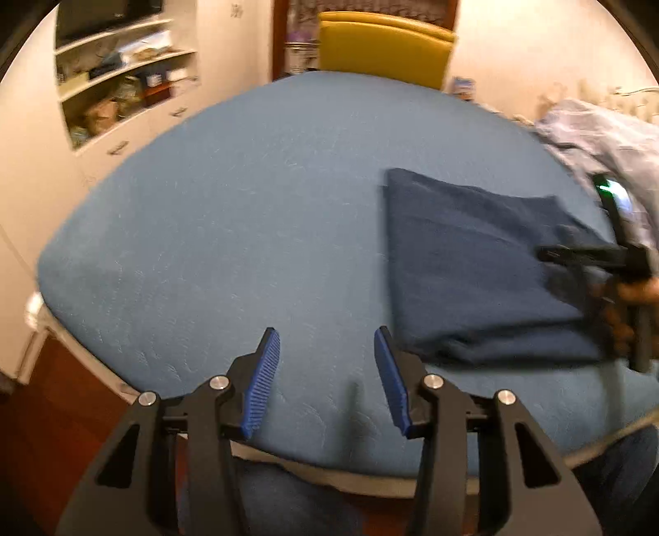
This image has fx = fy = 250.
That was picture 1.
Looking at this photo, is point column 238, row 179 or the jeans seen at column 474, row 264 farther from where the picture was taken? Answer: Point column 238, row 179
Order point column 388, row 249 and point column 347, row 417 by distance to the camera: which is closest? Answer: Point column 347, row 417
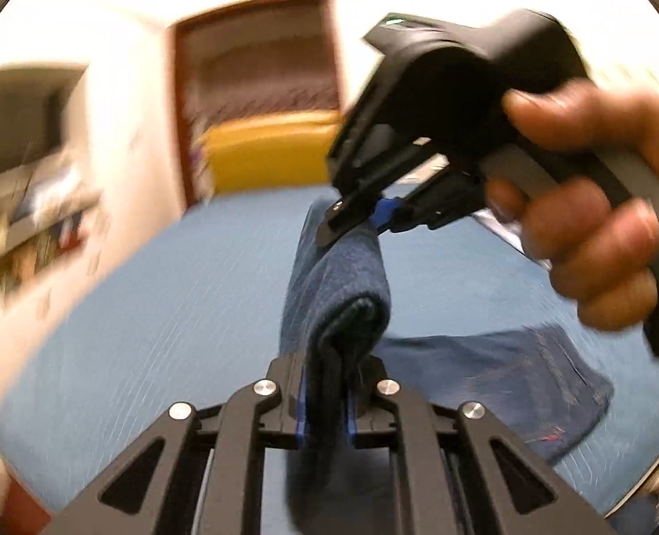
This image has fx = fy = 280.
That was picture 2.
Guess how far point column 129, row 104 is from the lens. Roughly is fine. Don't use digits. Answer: Sixty-one inches
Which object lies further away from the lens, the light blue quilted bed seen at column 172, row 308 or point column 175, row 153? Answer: Point column 175, row 153
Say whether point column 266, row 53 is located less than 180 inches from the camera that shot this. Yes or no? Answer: Yes
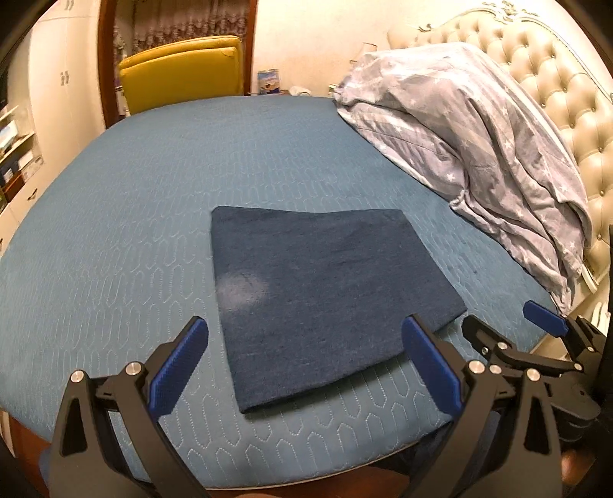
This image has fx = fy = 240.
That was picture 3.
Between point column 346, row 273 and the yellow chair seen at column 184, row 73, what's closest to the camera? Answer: Point column 346, row 273
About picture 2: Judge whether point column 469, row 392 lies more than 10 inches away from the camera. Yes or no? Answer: Yes
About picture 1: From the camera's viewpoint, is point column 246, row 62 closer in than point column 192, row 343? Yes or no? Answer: No
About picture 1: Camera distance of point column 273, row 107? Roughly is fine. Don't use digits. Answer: Twenty-one inches
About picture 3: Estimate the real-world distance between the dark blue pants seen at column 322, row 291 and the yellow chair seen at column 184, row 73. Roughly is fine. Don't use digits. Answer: Sixty-three inches
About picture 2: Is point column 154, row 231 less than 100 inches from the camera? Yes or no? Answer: Yes
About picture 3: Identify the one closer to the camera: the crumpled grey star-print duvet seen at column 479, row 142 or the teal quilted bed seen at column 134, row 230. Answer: The teal quilted bed
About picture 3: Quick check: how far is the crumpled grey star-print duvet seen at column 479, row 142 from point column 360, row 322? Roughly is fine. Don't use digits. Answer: Twenty-two inches
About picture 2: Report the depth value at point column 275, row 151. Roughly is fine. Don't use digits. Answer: Sixty inches
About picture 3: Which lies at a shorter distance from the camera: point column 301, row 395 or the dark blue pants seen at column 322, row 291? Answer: Point column 301, row 395
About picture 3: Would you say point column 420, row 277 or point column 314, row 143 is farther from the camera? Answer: Point column 314, row 143
